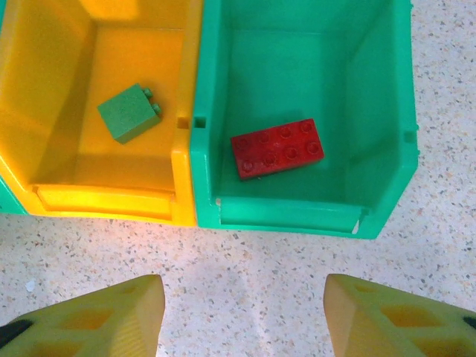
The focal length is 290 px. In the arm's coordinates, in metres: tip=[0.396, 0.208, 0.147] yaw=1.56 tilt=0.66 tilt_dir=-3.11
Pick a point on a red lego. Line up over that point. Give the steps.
Red lego: pixel (277, 149)
Spot straight below the gripper: (248, 261)
Error right in the image ~ 0.022 m
Error up in the image ~ 0.080 m
Image right, in the arm's axes = (cos(yaw), sin(yaw)) = (cos(1.56), sin(1.56)) = (0.011, 1.000)
Image up, in the arm's axes = (-sin(yaw), cos(yaw)) = (-1.000, 0.011)
Move = error right * image right + error up * image up = 0.022 * (0.011, 1.000) + 0.080 * (-1.000, 0.011) = (-0.080, 0.023) m
New position = tip + move = (0.396, 0.208) + (-0.080, 0.023) = (0.316, 0.231) m
Length of the move = sqrt((-0.080)**2 + 0.023**2) = 0.083 m
Lined up already (within 0.02 m)? 0.083 >= 0.02, so no
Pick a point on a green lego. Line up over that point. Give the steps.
Green lego: pixel (128, 114)
Spot straight below the gripper: (248, 261)
Error right in the image ~ -0.091 m
Error up in the image ~ 0.112 m
Image right, in the arm's axes = (cos(yaw), sin(yaw)) = (cos(1.56), sin(1.56)) = (0.011, 1.000)
Image up, in the arm's axes = (-sin(yaw), cos(yaw)) = (-1.000, 0.011)
Move = error right * image right + error up * image up = -0.091 * (0.011, 1.000) + 0.112 * (-1.000, 0.011) = (-0.113, -0.090) m
New position = tip + move = (0.396, 0.208) + (-0.113, -0.090) = (0.283, 0.118) m
Length of the move = sqrt((-0.113)**2 + (-0.090)**2) = 0.144 m
Lined up already (within 0.02 m)? 0.144 >= 0.02, so no
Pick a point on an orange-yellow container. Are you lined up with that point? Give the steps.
Orange-yellow container: pixel (71, 53)
Spot straight below the gripper: (248, 261)
Error right in the image ~ -0.135 m
Error up in the image ~ 0.159 m
Image right, in the arm's axes = (cos(yaw), sin(yaw)) = (cos(1.56), sin(1.56)) = (0.011, 1.000)
Image up, in the arm's axes = (-sin(yaw), cos(yaw)) = (-1.000, 0.011)
Move = error right * image right + error up * image up = -0.135 * (0.011, 1.000) + 0.159 * (-1.000, 0.011) = (-0.160, -0.133) m
New position = tip + move = (0.396, 0.208) + (-0.160, -0.133) = (0.236, 0.075) m
Length of the move = sqrt((-0.160)**2 + (-0.133)**2) = 0.208 m
Lined up (within 0.02 m)? 0.208 >= 0.02, so no
